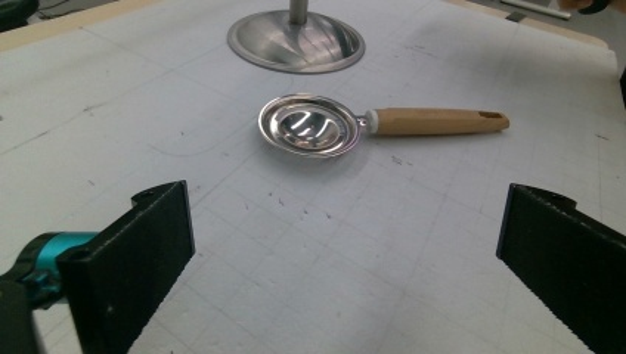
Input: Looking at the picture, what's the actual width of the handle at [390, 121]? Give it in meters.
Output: 0.018
